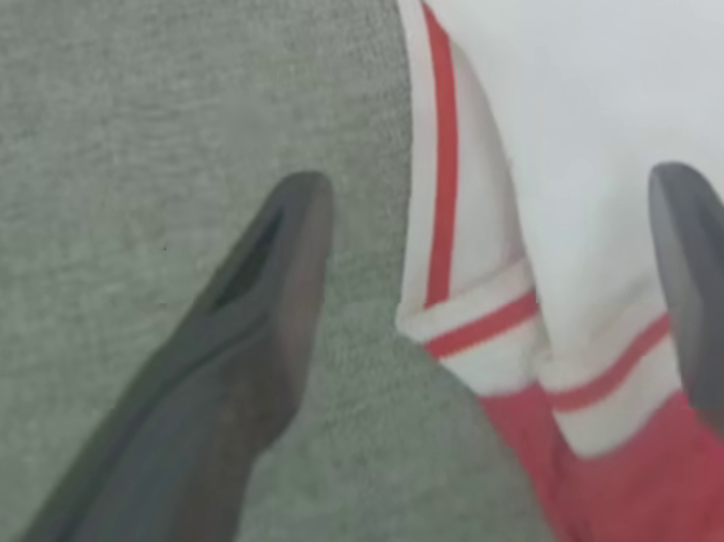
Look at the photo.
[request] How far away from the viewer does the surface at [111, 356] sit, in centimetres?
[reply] 14.4
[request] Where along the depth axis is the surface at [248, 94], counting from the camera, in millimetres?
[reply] 148
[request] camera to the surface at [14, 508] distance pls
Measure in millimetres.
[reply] 143
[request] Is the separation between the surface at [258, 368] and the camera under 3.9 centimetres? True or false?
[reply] False.
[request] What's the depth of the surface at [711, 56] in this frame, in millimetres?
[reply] 133
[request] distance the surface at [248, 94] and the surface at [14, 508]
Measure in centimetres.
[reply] 7.4
